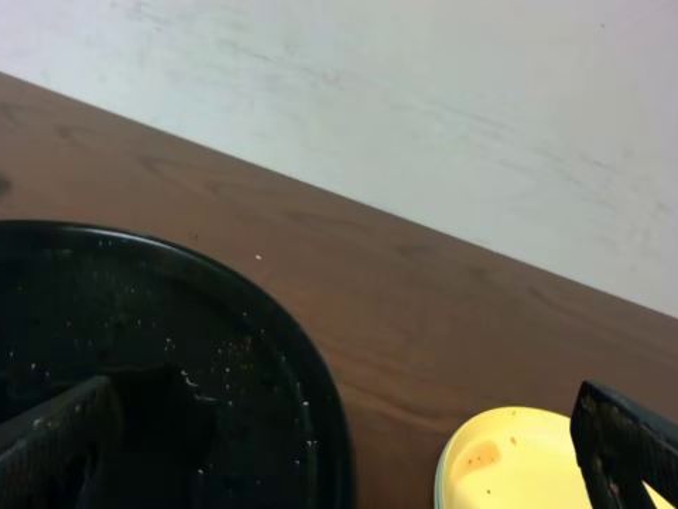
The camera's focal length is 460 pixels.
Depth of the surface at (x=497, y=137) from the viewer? Around 20.6 inches
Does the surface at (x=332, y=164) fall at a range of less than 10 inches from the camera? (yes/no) No
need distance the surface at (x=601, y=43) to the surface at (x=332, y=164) Around 12.6 inches
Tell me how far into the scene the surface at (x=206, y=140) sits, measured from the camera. Around 24.1 inches
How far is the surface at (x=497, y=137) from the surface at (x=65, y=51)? Around 22.4 inches
